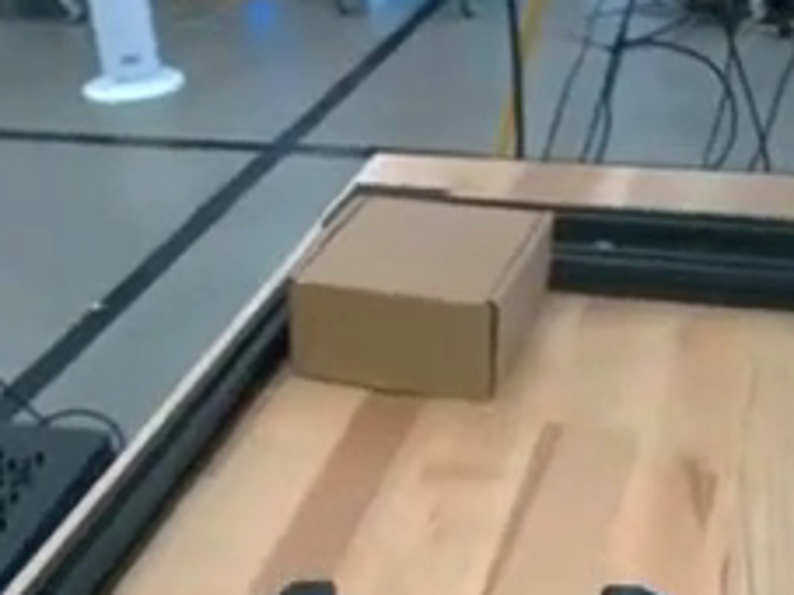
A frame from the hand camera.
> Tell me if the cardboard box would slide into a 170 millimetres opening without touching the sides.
Yes
